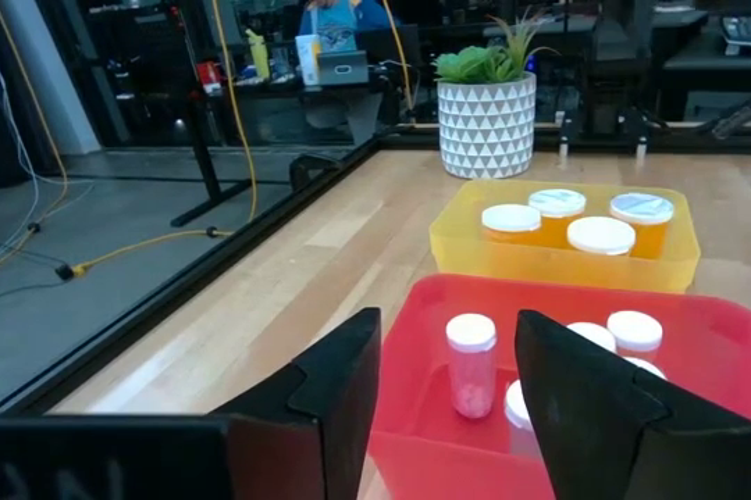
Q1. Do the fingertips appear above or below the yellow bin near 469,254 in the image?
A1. below

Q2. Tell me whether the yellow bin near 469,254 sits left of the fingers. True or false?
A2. false

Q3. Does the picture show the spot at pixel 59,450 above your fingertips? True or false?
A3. false

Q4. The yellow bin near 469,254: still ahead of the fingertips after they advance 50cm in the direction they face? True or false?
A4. false

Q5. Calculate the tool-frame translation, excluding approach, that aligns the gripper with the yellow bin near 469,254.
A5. 3.3cm right, then 5.9cm down

